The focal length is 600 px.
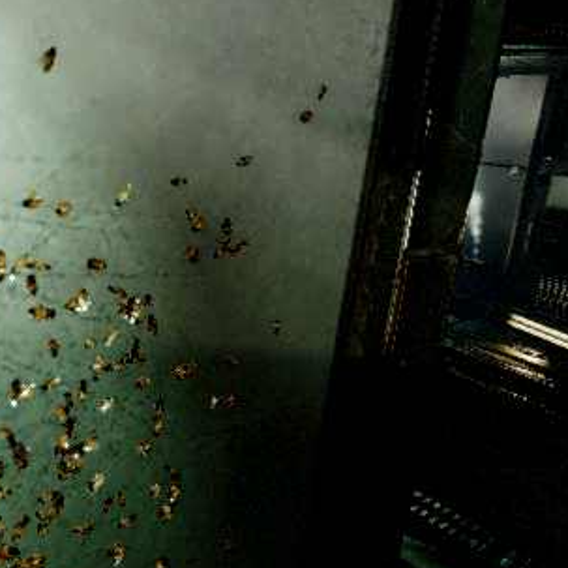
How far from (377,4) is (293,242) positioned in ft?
1.67

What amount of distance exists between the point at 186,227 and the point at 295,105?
0.32 m

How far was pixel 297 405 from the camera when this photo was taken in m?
1.39

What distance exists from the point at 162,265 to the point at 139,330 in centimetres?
12

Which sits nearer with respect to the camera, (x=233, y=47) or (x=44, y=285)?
(x=44, y=285)

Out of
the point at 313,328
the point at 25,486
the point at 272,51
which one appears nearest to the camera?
the point at 25,486

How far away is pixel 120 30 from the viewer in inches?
31.8

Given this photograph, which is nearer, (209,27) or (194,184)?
(209,27)

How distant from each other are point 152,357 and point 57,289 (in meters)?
0.24

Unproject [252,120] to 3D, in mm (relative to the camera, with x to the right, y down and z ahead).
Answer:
(-61, -292, 1047)

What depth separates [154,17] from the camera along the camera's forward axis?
0.84 m

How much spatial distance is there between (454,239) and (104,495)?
114cm

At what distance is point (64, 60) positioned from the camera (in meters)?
0.76

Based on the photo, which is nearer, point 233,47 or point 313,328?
point 233,47

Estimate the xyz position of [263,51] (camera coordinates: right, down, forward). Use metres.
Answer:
(-0.04, -0.41, 1.02)

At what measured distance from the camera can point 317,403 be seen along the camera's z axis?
1451mm

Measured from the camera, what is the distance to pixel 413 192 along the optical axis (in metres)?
1.50

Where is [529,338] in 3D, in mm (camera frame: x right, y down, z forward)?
(3798, 797, 10513)

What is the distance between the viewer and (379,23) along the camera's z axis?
1.23 metres

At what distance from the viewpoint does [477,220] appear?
41.4 feet

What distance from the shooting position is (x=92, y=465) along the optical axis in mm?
1000

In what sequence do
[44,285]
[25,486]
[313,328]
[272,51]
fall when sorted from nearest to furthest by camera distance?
[44,285]
[25,486]
[272,51]
[313,328]

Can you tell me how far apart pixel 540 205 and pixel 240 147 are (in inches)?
464
